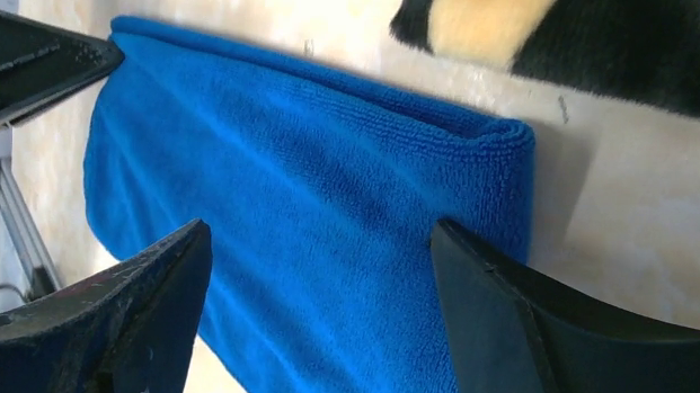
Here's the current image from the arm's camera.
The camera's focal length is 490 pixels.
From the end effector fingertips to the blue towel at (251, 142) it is 7.9 centimetres.
